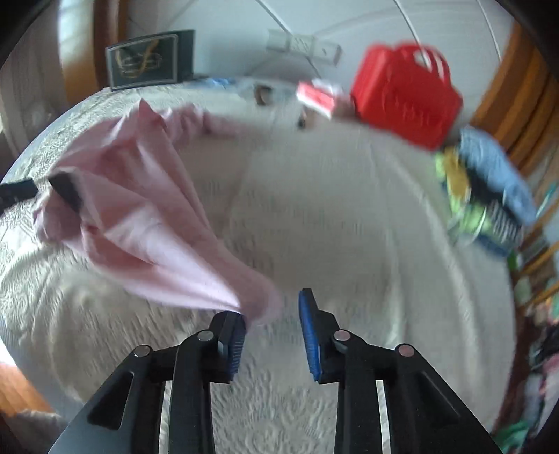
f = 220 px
- Locate a bed and estimate the distance from the camera (inches).
= (314, 217), 10 in
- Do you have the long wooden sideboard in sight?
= No
- How far do you reckon the point at (271, 188) is from the point at (451, 221) in inches? A rough figure will do. Leave out the unit.
= 14
- Find the pink garment. Give the pixel, then the depth in inches.
= (140, 224), 6 in
